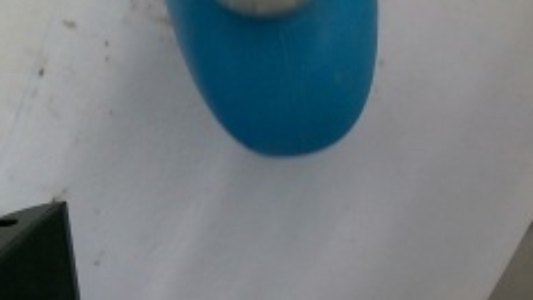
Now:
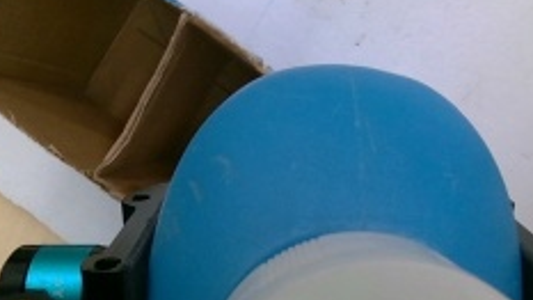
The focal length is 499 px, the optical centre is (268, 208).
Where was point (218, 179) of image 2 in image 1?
moved
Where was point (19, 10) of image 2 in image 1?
out of view
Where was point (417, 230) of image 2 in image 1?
moved
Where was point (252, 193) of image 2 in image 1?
moved
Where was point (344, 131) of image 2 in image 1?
moved
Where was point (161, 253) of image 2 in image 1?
on the gripper
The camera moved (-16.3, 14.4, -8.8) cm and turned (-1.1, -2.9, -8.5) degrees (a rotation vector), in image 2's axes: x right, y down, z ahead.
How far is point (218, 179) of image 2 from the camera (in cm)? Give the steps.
Same point in image 1: it moved, so can't triangulate
Estimated depth ≈ 9.3 cm
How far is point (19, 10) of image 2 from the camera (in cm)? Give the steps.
Same point in image 1: out of view, so can't triangulate
Estimated depth ≈ 28.8 cm
